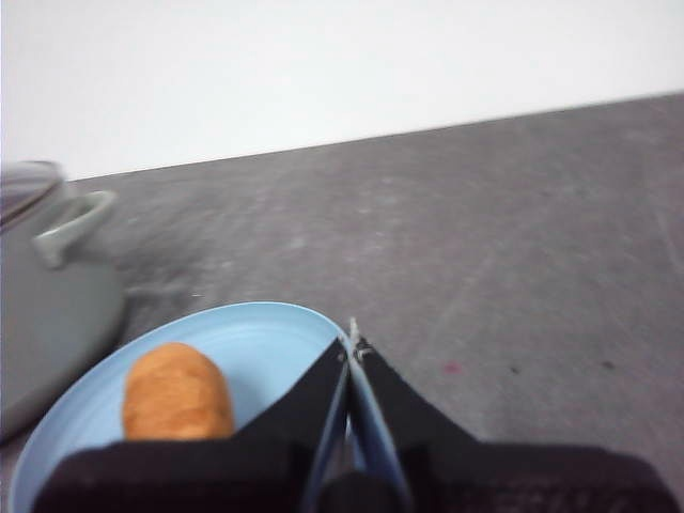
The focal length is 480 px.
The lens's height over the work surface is 0.22 m.
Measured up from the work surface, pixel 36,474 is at 0.02 m.
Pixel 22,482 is 0.03 m above the work surface.
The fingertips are 0.14 m off the work surface.
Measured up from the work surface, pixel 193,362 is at 0.06 m.
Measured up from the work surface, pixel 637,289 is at 0.00 m.
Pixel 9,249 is 0.12 m above the work surface.
